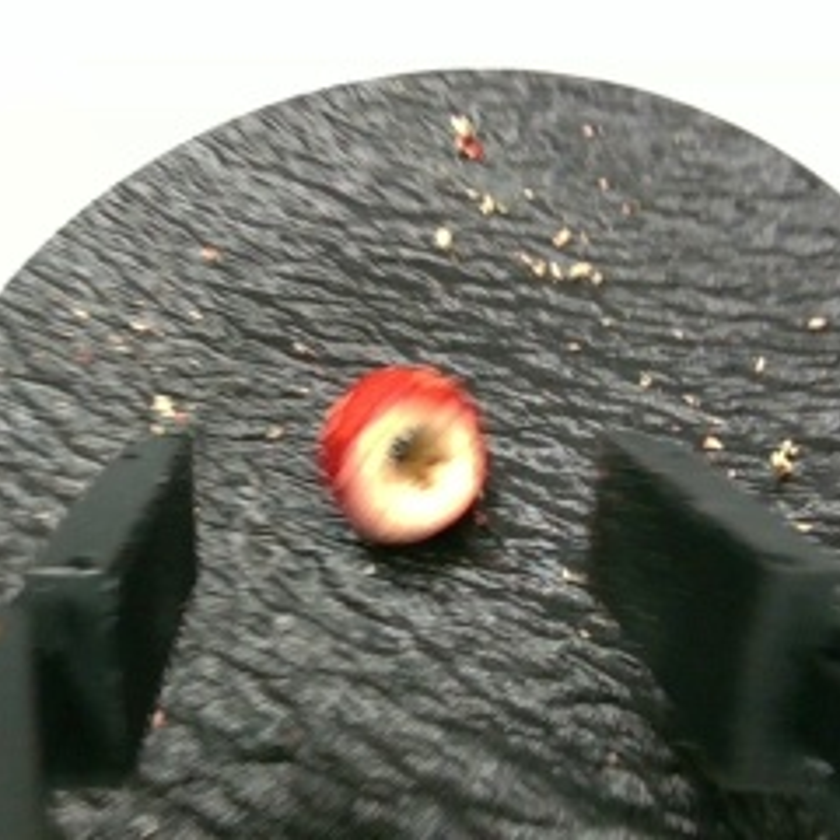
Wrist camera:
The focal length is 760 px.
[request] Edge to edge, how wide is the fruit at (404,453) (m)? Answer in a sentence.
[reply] The real width of the fruit at (404,453) is roughly 0.030 m.
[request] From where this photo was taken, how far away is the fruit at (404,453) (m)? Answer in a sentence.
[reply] The picture puts the fruit at (404,453) at a depth of 0.141 m.
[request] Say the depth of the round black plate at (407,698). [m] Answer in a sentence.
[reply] In this image, the depth of the round black plate at (407,698) is roughly 0.129 m.
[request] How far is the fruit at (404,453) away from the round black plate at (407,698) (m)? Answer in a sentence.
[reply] Between the fruit at (404,453) and the round black plate at (407,698), the distance is 0.043 m.
